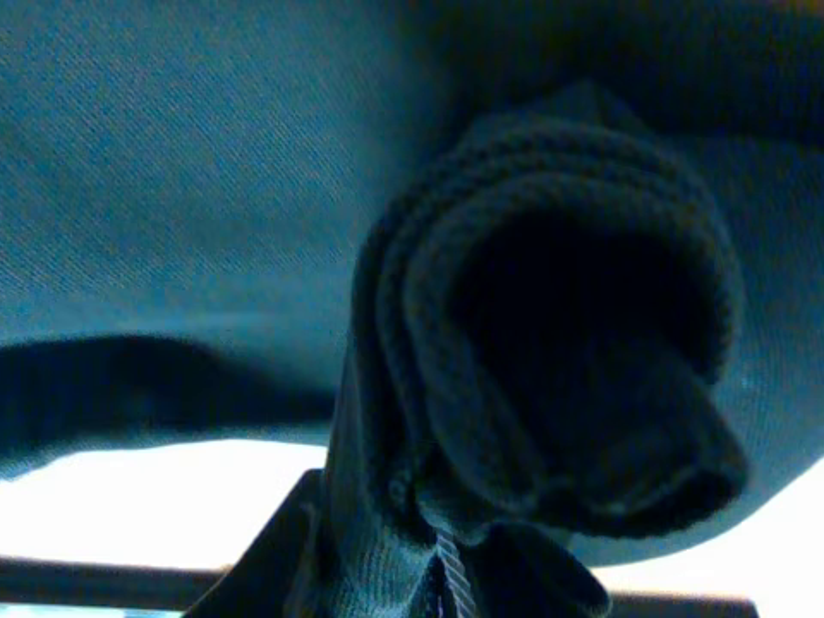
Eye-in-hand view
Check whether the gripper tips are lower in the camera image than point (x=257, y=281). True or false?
True

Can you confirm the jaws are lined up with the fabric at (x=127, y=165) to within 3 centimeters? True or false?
False

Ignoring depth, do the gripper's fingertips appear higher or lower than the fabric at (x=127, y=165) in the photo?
Lower

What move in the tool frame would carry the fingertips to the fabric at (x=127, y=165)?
Left by 4.9 centimeters, then up by 5.1 centimeters, then forward by 3.8 centimeters

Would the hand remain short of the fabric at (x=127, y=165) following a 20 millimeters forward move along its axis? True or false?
True

